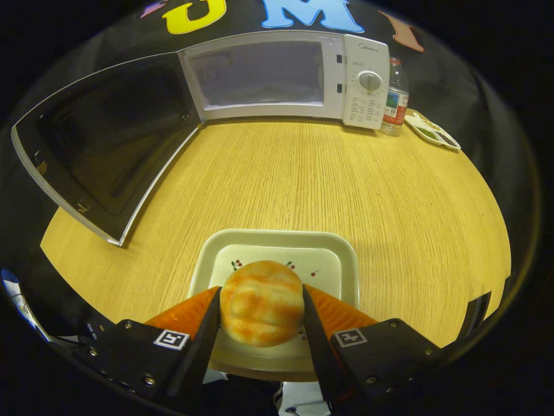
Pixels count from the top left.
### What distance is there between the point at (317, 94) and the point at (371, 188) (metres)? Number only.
0.256

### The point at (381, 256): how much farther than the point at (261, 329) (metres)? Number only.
0.088

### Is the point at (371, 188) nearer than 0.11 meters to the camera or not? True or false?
False

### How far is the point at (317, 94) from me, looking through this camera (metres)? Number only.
0.320

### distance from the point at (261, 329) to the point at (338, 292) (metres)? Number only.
0.097

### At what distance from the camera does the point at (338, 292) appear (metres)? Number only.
0.159

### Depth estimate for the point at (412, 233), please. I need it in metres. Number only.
0.192

